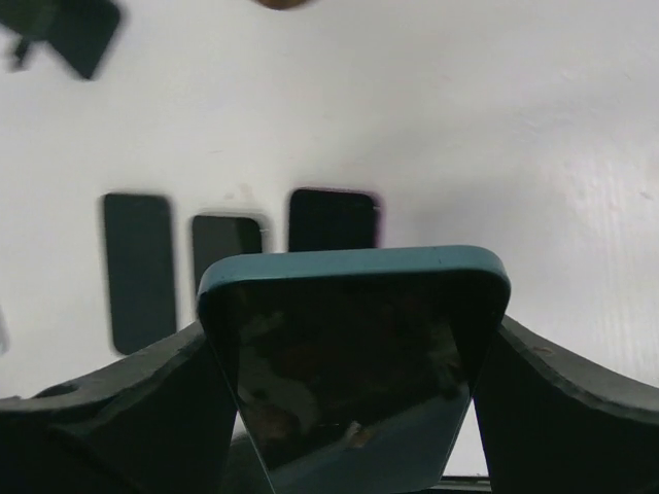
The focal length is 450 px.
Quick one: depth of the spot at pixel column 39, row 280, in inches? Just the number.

17.7

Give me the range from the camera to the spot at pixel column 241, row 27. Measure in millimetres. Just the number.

332

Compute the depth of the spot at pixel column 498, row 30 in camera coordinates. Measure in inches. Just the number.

10.5

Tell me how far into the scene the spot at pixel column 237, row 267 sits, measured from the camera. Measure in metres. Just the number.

0.101

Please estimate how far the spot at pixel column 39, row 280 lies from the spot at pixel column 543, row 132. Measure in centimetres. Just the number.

46.3

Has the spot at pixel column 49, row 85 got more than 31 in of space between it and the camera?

nope

